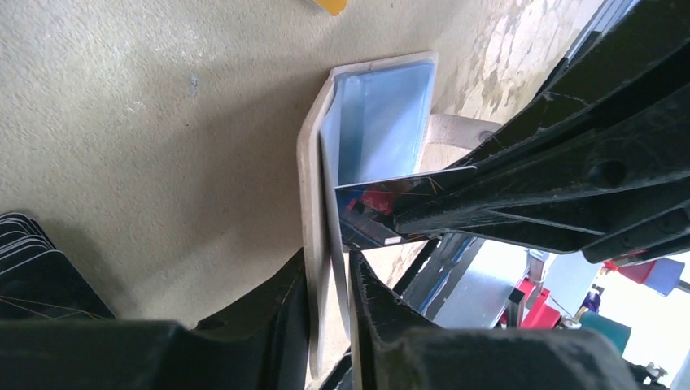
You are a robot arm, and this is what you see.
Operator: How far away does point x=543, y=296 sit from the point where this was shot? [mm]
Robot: 972 millimeters
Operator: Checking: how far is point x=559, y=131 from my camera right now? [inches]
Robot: 4.4 inches
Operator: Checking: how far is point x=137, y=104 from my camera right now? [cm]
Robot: 10.3 centimeters
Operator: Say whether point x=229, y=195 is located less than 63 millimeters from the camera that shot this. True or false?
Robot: false
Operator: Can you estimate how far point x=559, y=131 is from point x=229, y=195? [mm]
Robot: 121 millimeters
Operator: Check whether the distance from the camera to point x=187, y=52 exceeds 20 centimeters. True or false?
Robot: false
